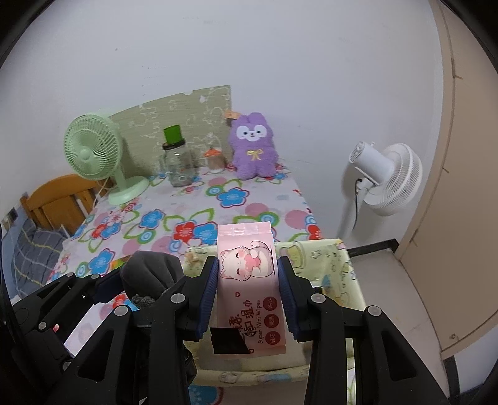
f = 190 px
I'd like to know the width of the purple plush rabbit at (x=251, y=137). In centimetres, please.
About 12.2 centimetres
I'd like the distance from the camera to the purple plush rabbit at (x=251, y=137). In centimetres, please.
About 53.5 centimetres
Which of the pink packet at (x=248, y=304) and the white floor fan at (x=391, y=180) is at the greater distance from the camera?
The white floor fan
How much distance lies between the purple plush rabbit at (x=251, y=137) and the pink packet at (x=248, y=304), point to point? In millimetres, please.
About 512 millimetres
